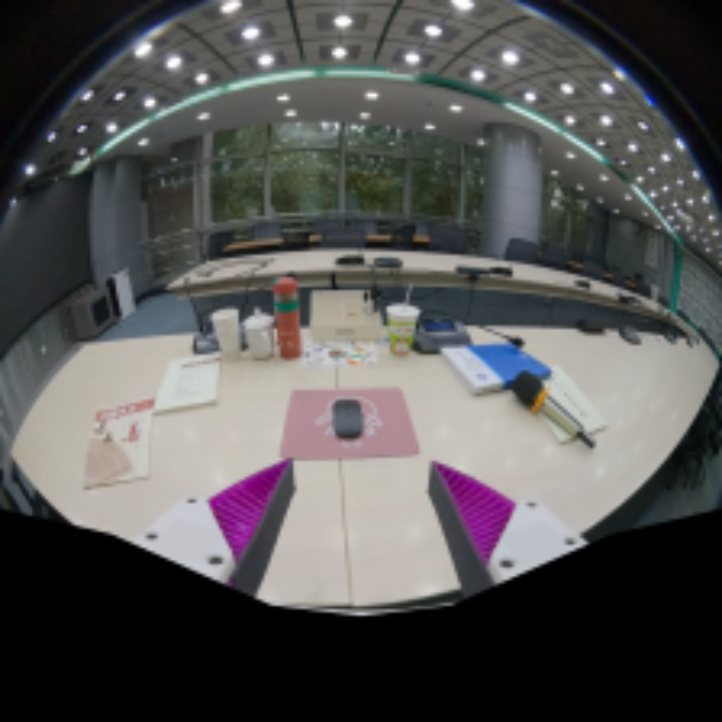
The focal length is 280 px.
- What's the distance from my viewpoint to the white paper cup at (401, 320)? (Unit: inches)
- 29.2 in
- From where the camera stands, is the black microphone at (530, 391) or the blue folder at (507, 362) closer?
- the black microphone
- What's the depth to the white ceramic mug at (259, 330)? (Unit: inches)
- 28.5 in
